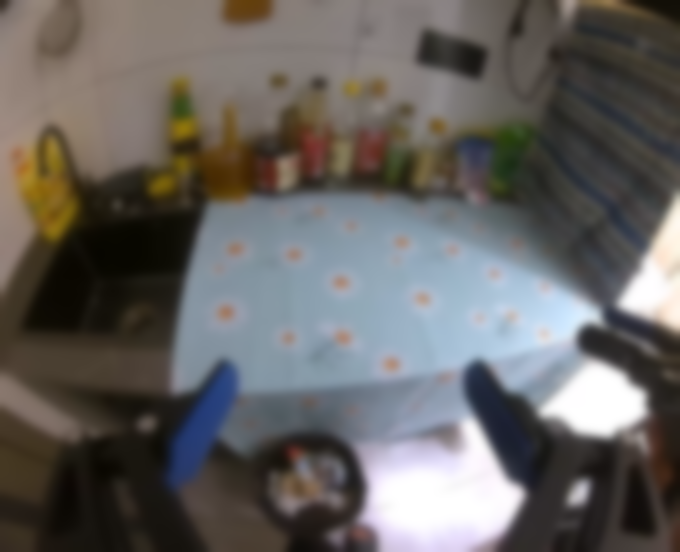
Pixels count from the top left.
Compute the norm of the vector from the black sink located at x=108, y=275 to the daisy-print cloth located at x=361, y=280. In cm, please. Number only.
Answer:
68.6
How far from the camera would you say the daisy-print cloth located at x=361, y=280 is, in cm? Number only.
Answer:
47.9
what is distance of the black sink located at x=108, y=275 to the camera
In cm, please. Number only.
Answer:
62.6
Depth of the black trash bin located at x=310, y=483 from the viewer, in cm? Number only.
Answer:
53.2
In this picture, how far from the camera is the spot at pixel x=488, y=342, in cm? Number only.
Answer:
41.7
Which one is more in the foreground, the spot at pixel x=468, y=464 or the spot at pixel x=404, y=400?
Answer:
spot at pixel x=404, y=400
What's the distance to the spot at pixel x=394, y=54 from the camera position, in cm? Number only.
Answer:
49.7
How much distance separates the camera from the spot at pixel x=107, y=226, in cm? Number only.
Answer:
53.2
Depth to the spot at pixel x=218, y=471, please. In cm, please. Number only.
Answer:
89.2
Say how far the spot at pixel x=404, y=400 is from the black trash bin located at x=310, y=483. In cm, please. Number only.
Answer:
31.2
